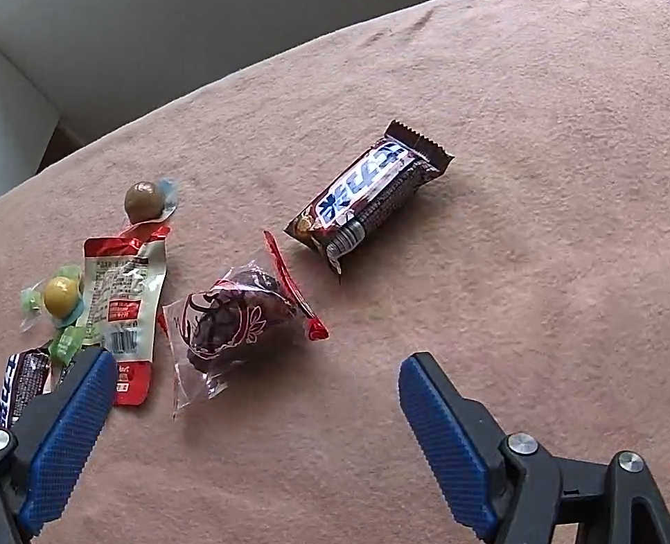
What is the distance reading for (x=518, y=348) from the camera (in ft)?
0.48

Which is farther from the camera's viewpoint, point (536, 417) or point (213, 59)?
point (213, 59)

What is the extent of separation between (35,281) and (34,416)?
0.812 ft

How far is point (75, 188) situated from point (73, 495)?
242mm

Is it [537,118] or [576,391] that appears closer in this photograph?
[576,391]

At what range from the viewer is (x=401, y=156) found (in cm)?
18.3

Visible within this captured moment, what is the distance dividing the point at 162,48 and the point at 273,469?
0.74 metres

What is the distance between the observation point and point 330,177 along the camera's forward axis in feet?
0.70

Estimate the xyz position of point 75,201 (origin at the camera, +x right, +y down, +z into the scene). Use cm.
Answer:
(-20.2, -5.4, 28.8)

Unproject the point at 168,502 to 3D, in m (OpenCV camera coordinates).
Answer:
(-0.066, 0.102, 0.155)

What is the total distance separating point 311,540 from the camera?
134 mm

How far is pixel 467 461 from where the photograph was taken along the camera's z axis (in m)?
0.08

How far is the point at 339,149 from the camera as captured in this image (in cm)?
22.1

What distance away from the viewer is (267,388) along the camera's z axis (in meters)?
0.17

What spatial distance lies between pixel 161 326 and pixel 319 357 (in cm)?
8.6

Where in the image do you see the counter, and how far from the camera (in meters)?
(530,358), 0.142 meters

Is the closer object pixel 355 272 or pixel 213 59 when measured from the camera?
pixel 355 272

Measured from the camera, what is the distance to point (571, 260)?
153mm
